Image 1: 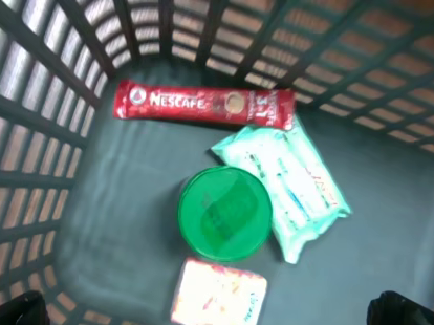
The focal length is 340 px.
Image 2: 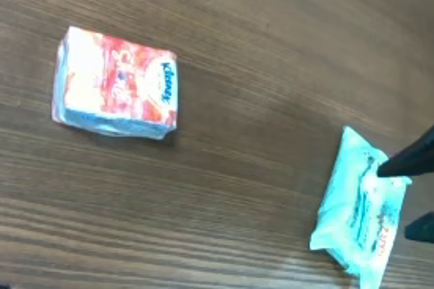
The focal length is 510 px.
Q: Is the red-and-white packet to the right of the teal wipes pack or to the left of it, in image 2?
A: Left.
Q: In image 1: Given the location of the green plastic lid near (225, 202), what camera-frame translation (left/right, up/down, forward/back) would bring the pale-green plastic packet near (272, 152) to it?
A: Left by 4.2cm, down by 4.1cm, back by 6.3cm.
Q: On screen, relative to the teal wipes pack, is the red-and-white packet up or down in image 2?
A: Up.
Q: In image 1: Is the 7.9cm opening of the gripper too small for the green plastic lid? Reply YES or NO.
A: NO.
